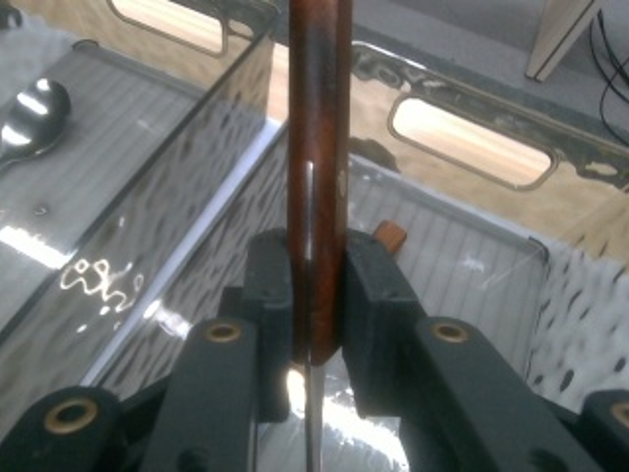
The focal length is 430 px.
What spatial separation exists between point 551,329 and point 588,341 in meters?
0.032

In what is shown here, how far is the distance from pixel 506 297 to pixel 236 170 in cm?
16.7

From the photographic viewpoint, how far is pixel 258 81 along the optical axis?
228 mm

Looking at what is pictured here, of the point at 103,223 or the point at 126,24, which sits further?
the point at 126,24

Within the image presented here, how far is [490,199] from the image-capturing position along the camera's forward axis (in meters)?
0.255

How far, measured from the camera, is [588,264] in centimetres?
21.8

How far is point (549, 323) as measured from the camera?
0.739 feet

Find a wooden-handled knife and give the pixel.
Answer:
(317, 148)

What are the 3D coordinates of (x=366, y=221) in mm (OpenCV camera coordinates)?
(29, -8, 251)

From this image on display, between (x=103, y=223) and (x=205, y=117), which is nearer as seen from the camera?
(x=103, y=223)

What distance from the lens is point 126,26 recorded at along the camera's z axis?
0.266m

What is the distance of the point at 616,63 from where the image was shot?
154.7 cm

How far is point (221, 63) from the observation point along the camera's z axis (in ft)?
0.853

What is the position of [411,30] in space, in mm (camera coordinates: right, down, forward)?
(329, -702, 1491)

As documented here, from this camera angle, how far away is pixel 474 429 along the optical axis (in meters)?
0.051

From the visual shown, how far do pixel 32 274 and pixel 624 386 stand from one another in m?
0.253

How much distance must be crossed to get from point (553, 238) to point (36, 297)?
258mm

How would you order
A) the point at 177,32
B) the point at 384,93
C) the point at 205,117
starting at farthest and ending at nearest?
the point at 177,32
the point at 384,93
the point at 205,117
